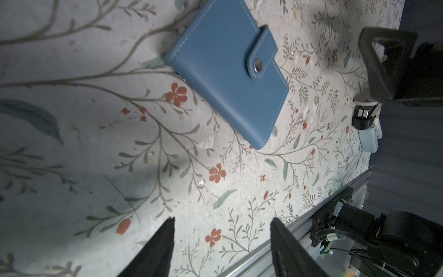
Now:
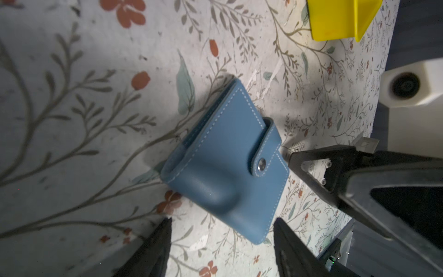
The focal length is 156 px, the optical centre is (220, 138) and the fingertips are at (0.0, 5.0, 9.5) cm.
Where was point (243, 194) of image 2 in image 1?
[240, 92]
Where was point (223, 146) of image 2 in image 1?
[218, 36]
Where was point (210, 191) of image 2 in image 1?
[208, 79]
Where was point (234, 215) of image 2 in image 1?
[233, 112]
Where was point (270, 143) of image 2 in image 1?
[265, 47]
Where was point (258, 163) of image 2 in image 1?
[254, 62]
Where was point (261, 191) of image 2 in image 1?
[259, 94]
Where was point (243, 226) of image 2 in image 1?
[243, 125]
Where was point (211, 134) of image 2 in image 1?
[205, 22]
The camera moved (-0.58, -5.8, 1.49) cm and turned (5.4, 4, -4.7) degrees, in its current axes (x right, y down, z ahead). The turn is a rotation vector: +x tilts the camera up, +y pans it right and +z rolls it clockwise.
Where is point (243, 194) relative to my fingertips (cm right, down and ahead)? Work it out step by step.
In image 1: (240, 92)
Lens distortion: small
With the camera's turn undone = (240, 92) rotated by (-5.4, -4, 4.7) degrees = (232, 109)
Disparity in y = 109 − 194 = -85 px
Pixels from centre = 109 − 138 = -29 px
Depth = (focal length × move down − pixels from centre × move ahead) / disparity = (156 × (-5.8) − (-29) × 1.49) / (-85) = (-904.8 − (-43.21)) / (-85) = -861.59 / (-85) = 10.1 cm
Right of the camera ≈ 1.5 cm
Down from the camera ≈ 3.4 cm
Offset = (right, down, depth) − fingertips = (1.5, 3.4, 10.1) − (0.0, 5.0, 9.5) = (1.5, -1.6, 0.6) cm
Between the fingers? maybe
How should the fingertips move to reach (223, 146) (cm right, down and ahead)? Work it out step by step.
In image 1: (218, 36)
Lens distortion: small
With the camera's turn undone = (218, 36) rotated by (-5.4, -4, 4.7) degrees = (215, 55)
Disparity in y = 55 − 146 = -91 px
Pixels from centre = 55 − 138 = -83 px
Depth = (focal length × move down − pixels from centre × move ahead) / disparity = (156 × (-5.8) − (-83) × 1.49) / (-91) = (-904.8 − (-123.67)) / (-91) = -781.13 / (-91) = 8.6 cm
Right of the camera = (x − centre x) × depth / focal length = (223 − 220) × 8.6 / 156 = 0.2 cm
Down from the camera = (y − centre y) × depth / focal length = (146 − 138) × 8.6 / 156 = 0.4 cm
Offset = (right, down, depth) − fingertips = (0.2, 0.4, 8.6) − (0.0, 5.0, 9.5) = (0.2, -4.6, -0.9) cm
Between the fingers? no
